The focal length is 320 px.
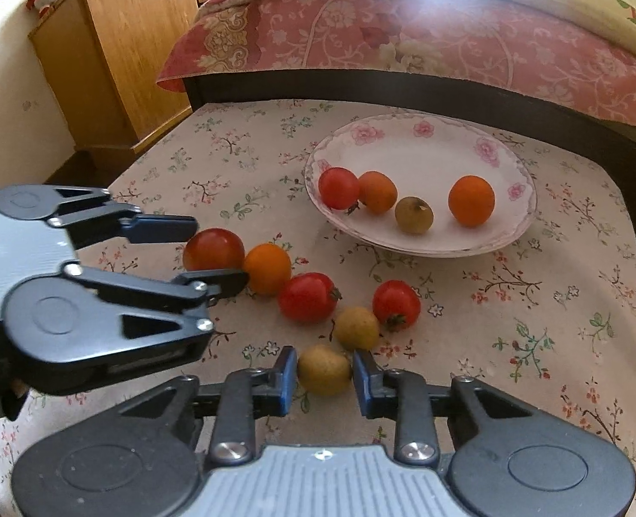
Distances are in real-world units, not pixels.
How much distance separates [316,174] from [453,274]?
0.416 feet

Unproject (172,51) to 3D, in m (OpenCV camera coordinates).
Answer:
(-0.226, -0.328, 0.385)

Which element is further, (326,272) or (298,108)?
(298,108)

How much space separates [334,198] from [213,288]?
10.1 centimetres

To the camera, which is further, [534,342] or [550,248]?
[550,248]

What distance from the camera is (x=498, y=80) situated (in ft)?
0.892

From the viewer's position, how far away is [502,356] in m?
0.162

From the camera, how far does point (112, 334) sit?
9.3 cm

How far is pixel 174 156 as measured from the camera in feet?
1.162

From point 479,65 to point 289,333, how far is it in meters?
0.336

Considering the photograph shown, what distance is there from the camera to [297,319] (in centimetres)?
19.0

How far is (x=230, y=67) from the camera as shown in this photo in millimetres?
385

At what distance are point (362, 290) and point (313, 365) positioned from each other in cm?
7.1

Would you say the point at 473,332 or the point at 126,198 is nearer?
the point at 473,332

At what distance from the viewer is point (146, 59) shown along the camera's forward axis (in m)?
0.634

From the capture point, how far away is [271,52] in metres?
0.366

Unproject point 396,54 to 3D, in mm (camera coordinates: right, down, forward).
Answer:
(88, -237, 306)

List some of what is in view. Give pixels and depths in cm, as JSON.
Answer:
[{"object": "wooden cabinet", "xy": [119, 56], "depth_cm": 55.9}]
